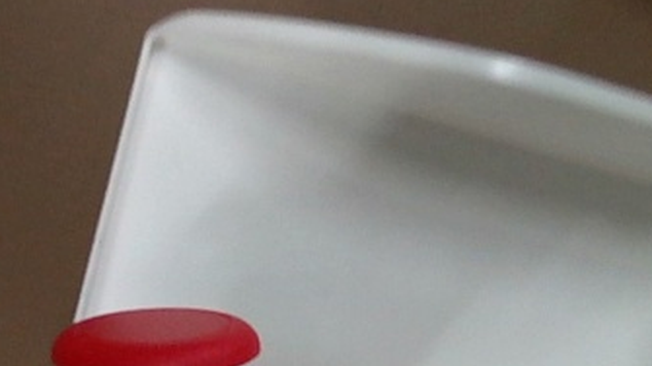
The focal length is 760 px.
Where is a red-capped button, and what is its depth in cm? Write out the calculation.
Position in the image: (162, 357)
Endpoints: (53, 358), (253, 358)
Size in pixels = 253 - 53 = 200 px
Real size ≈ 3.7 cm
Distance from the camera = focal length * real size / size in pixels = 760 * 3.7 / 200 = 14.1 cm
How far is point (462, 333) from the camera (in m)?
0.216
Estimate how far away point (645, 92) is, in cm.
36.4
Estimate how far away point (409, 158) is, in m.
0.207
